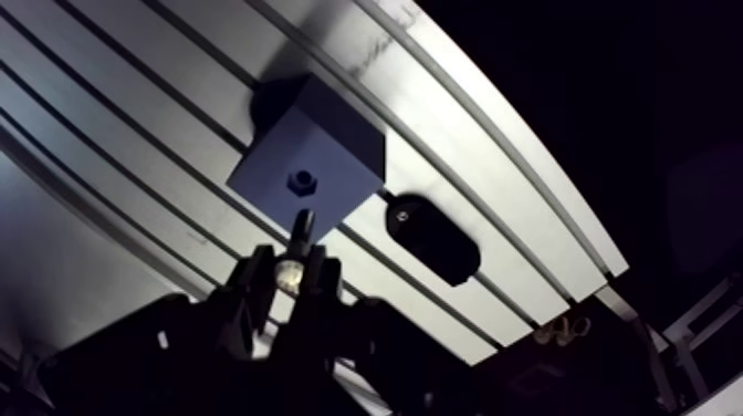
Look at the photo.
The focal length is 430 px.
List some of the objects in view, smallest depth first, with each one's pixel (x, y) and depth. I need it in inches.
1. gray box: [311, 149]; 9.9 in
2. black oval object: [412, 220]; 13.7 in

